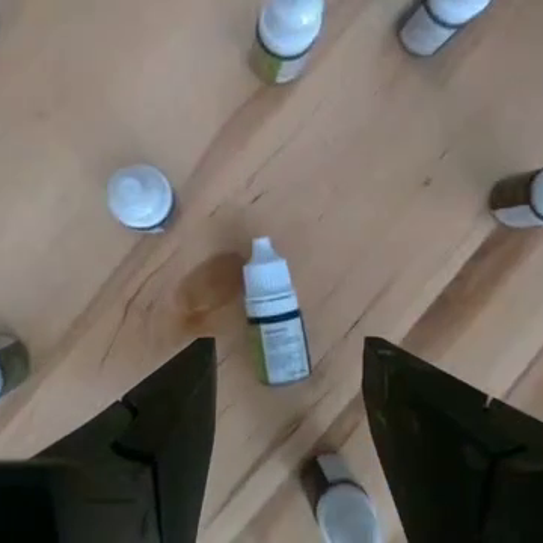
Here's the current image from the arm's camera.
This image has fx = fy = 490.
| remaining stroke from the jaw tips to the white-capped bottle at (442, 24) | 0.074 meters |
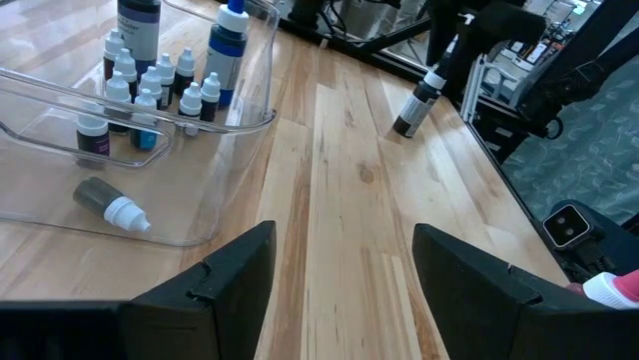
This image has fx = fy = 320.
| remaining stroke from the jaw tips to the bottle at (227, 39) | 0.231 meters |
